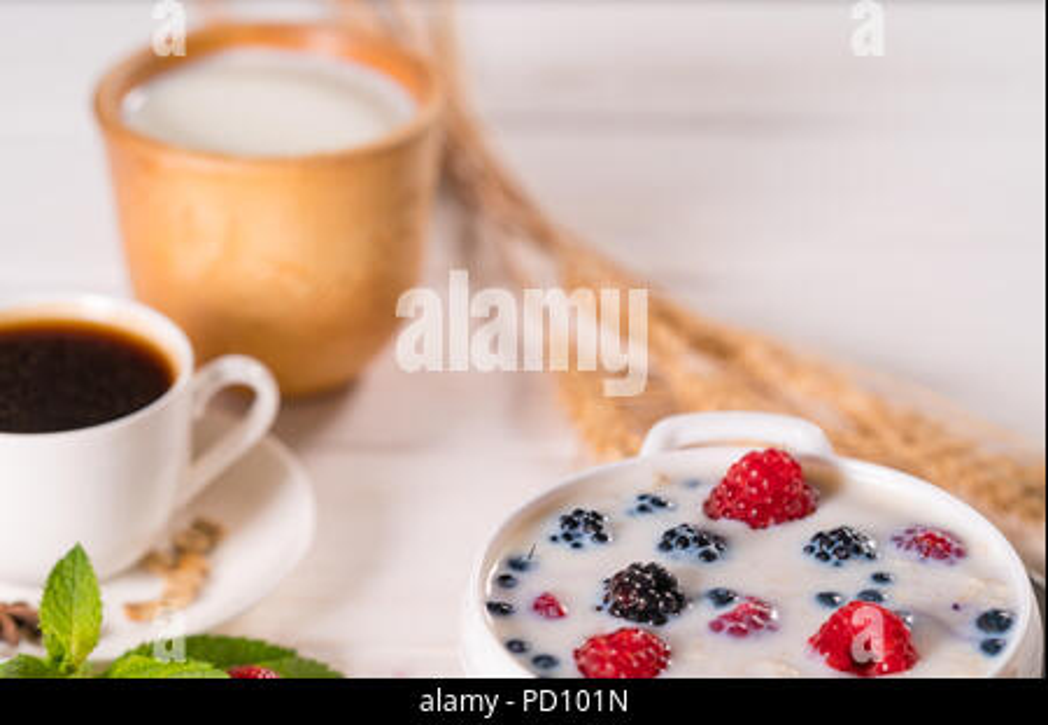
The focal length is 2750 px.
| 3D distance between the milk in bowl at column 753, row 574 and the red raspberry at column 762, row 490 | 2 cm |
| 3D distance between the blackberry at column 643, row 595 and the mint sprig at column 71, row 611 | 13 cm |
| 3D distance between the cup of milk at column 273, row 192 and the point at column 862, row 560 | 20 cm |
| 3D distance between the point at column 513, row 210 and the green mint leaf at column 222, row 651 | 22 cm |
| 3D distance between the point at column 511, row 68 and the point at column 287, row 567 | 34 cm |
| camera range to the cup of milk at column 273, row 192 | 69 cm |
